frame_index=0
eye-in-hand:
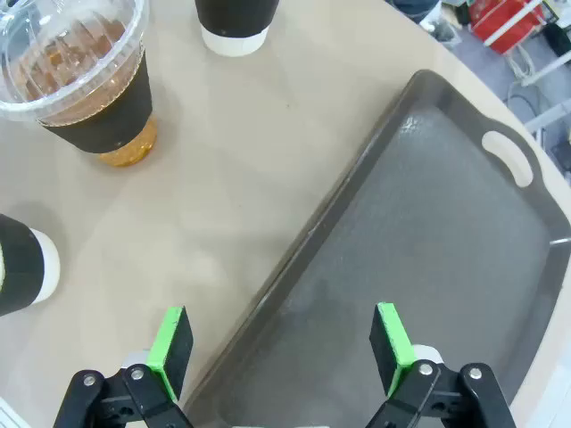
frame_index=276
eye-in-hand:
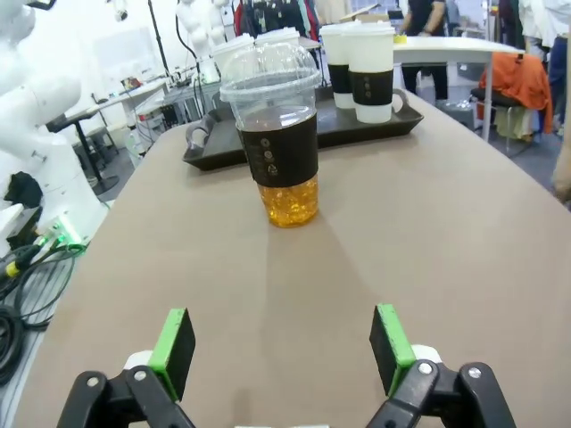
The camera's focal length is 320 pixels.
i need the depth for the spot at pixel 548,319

About 18.0 cm

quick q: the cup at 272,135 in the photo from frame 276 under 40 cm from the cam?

Yes

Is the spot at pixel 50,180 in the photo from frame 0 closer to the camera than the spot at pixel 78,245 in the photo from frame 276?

Yes

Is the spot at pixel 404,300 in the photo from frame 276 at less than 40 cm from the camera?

Yes

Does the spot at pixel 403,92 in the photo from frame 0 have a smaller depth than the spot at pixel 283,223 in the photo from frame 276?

Yes

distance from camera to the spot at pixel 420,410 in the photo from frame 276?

About 7.2 cm

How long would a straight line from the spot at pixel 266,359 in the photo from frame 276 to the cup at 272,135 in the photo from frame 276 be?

About 17.8 cm

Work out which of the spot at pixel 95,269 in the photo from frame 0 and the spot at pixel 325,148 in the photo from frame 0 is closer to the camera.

The spot at pixel 95,269 in the photo from frame 0

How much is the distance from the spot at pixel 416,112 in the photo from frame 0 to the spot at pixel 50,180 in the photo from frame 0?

About 34.1 cm

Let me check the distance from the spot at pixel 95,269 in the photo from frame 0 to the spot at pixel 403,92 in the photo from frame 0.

About 30.1 cm

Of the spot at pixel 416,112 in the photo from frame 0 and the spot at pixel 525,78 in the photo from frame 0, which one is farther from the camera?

The spot at pixel 525,78 in the photo from frame 0

